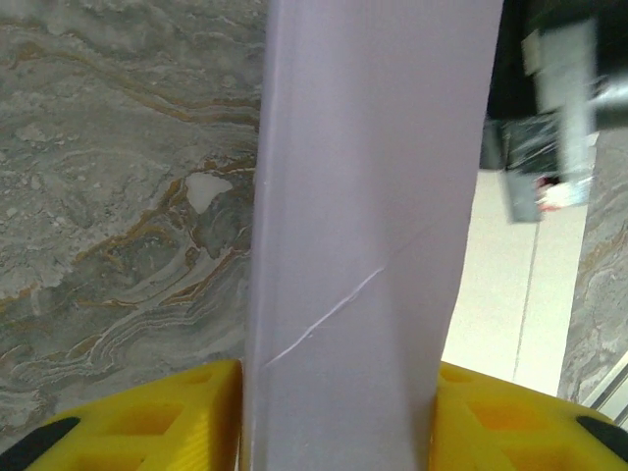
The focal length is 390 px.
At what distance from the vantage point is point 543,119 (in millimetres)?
113

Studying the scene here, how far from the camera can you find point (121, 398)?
7.0cm

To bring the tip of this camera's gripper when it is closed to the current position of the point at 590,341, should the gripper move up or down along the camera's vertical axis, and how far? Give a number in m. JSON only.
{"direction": "down", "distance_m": 0.043}

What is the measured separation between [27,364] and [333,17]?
8.02 inches

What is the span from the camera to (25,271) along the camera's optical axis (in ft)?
0.560

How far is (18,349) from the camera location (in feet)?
0.570

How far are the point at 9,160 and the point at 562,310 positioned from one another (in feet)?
1.094

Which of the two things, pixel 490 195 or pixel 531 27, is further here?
pixel 490 195

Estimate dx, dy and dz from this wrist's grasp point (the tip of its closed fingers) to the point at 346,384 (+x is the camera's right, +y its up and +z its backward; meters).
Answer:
(0.003, 0.010, 0.029)

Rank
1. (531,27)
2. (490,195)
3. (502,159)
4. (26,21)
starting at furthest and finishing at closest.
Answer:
1. (490,195)
2. (26,21)
3. (502,159)
4. (531,27)

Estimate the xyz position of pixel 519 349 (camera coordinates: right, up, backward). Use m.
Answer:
(0.137, -0.078, -0.261)

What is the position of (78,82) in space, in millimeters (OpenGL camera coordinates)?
(-106, 68, -168)

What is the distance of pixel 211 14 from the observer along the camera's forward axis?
0.590 feet

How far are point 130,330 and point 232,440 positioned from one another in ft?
0.414

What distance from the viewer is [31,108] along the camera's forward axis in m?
0.164

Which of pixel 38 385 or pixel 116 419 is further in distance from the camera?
pixel 38 385

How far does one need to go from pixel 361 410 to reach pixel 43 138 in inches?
7.03

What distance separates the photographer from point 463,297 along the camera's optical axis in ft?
0.792

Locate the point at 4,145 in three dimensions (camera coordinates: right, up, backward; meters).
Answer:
(-0.135, 0.039, -0.163)

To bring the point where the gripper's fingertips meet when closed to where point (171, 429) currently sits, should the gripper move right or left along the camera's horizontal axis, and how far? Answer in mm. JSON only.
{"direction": "left", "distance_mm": 25}

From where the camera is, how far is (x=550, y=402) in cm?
6.7

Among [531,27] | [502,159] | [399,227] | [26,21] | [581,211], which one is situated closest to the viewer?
[399,227]

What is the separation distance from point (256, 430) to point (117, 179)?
15.3cm

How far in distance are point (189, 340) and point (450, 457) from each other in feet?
0.522

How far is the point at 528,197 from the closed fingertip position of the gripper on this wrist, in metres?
0.086

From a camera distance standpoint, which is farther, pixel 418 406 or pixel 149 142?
pixel 149 142

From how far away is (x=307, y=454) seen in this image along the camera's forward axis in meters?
0.065
